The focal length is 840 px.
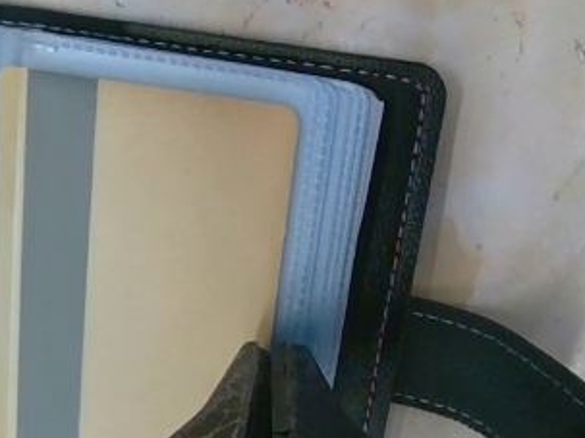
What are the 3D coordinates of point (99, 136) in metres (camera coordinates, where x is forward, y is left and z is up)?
(0.147, 0.034, 0.014)

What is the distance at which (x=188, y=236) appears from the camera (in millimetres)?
149

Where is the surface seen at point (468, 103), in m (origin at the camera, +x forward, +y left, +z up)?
(0.145, -0.030, 0.020)

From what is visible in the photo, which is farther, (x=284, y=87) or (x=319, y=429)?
(x=284, y=87)

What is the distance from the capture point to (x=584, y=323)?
5.87 inches

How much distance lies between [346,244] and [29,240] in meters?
0.06

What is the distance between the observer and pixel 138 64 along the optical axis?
144mm

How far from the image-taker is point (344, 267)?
148 millimetres

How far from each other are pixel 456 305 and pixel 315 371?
0.04m

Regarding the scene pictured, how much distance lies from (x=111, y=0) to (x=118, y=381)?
0.232ft

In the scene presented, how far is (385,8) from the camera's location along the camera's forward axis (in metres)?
0.14

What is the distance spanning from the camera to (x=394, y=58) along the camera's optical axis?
0.477ft

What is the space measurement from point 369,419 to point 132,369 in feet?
0.15

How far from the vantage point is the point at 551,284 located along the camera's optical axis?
0.15m

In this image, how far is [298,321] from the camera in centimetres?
15.0

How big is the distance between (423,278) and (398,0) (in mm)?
50

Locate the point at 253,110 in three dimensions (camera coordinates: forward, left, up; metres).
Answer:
(0.142, 0.007, 0.018)

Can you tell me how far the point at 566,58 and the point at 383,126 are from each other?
0.03m

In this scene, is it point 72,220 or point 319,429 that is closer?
point 319,429

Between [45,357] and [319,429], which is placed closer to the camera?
[319,429]

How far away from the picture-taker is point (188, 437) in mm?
98
